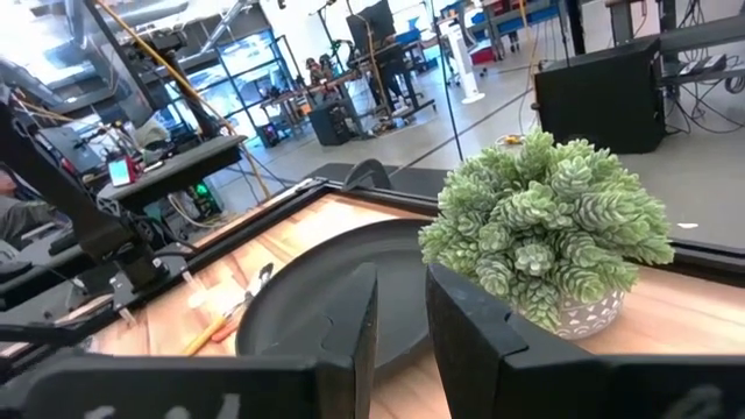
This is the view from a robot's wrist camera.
alignment move for the orange handle at pixel (198, 343)? In centimeters, please. Tell me briefly.
Answer:
Just 21.8cm left and 25.4cm down.
Would the hand remain short of the orange handle at pixel (198, 343) following a 50cm forward move along its axis? True or false?
Answer:
False.
